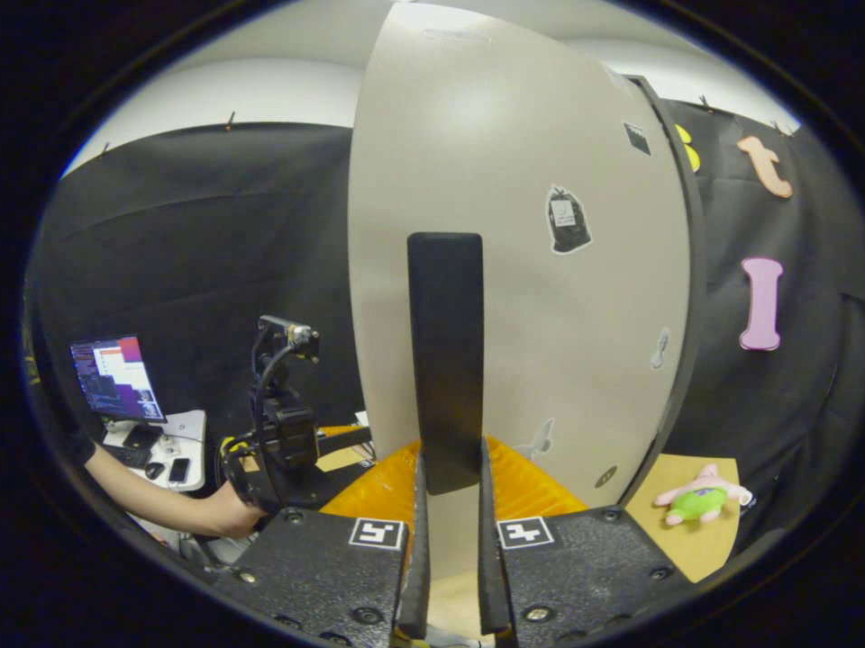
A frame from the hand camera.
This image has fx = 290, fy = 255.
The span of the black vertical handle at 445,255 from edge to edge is 3.1 cm.
